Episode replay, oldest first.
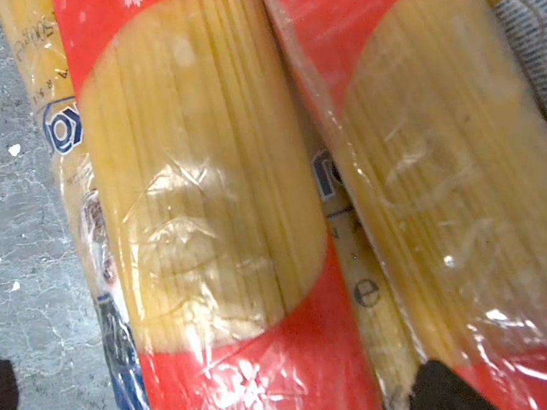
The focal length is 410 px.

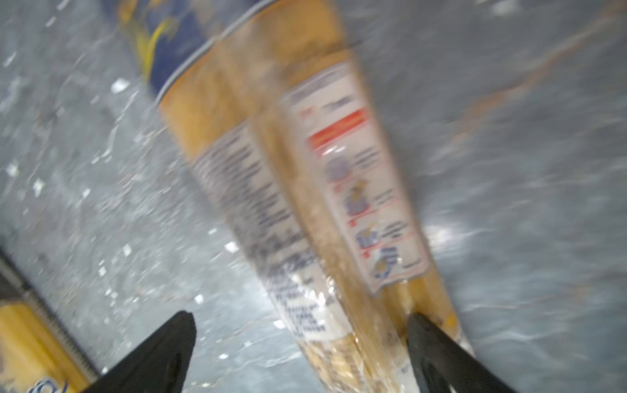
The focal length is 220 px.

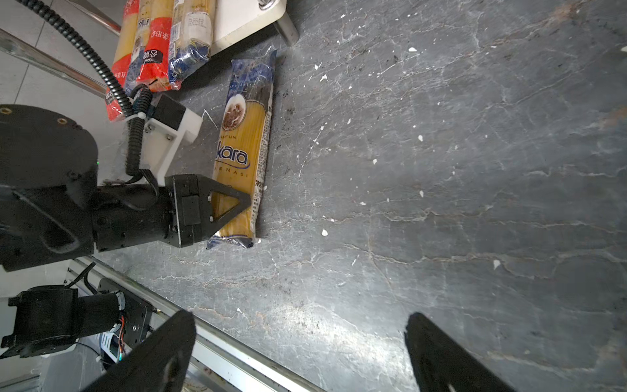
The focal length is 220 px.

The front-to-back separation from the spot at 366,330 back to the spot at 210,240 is 65 millimetres.
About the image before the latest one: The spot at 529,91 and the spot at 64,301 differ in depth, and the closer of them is the spot at 529,91.
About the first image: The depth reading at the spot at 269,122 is 138 millimetres.
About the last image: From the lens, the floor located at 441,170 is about 218 millimetres away.
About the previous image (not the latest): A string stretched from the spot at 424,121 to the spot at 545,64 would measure 41 millimetres.
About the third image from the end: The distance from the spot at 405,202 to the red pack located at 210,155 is 65 millimetres.
